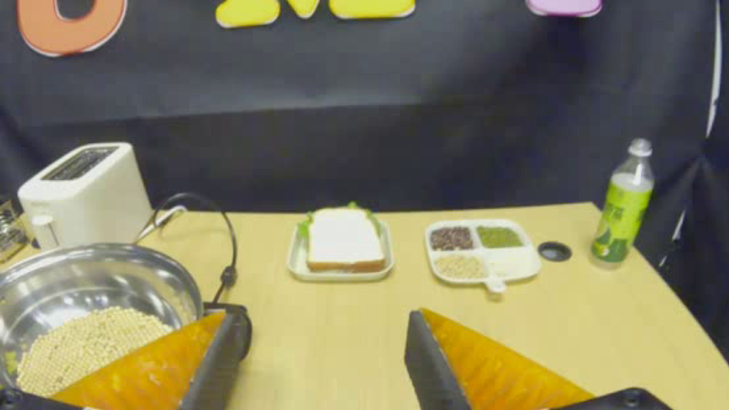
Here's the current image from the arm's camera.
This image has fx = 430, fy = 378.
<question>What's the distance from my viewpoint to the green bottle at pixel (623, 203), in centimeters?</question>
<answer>approx. 51.9 centimeters</answer>
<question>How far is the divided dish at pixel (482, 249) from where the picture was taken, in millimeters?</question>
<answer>approx. 637 millimeters</answer>
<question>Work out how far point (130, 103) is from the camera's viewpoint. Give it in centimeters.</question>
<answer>approx. 71.2 centimeters</answer>
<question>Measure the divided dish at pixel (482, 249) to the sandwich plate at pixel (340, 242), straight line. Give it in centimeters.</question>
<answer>approx. 21.7 centimeters</answer>
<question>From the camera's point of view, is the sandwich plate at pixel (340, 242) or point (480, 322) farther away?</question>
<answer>the sandwich plate at pixel (340, 242)</answer>
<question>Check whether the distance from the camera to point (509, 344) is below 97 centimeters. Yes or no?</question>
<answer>yes</answer>
